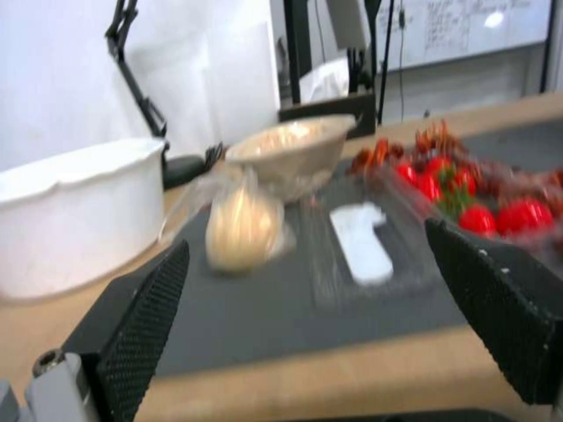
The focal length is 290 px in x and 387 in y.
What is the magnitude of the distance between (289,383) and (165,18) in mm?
748

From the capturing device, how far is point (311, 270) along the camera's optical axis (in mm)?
252

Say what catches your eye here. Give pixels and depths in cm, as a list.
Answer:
- lump bag (244, 228): 27.1 cm
- bowl (291, 149): 34.6 cm

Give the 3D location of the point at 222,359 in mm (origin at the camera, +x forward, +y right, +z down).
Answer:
(198, -41, 75)

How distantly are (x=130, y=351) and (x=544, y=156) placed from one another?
1.628 feet

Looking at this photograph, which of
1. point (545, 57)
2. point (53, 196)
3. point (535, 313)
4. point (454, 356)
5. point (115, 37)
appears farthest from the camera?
point (545, 57)

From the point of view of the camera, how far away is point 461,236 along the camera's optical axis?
95mm

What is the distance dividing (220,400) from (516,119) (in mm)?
677

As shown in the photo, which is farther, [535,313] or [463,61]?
[463,61]

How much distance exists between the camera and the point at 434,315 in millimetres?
195

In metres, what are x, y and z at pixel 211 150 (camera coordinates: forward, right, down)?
(0.724, -0.177, -0.125)

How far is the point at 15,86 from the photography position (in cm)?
72.5

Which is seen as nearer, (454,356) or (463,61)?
(454,356)

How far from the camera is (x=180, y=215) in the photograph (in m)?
0.33

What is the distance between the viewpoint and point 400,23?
2.27m

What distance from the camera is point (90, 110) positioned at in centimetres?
74.6

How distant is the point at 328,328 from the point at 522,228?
0.514ft

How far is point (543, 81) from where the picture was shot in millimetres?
2609
